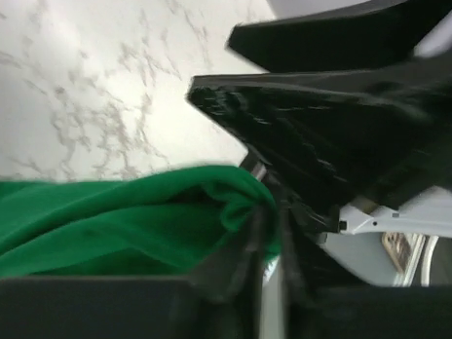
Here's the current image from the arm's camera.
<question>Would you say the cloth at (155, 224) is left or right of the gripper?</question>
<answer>left</answer>
